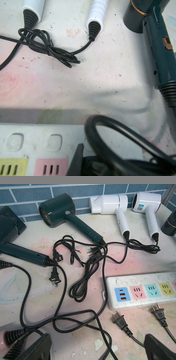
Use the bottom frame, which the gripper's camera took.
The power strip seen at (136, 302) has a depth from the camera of 21.6 cm.
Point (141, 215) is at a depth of 46.0 cm.
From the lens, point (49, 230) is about 37.6 cm away.
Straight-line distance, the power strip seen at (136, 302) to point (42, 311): 21.8 cm.
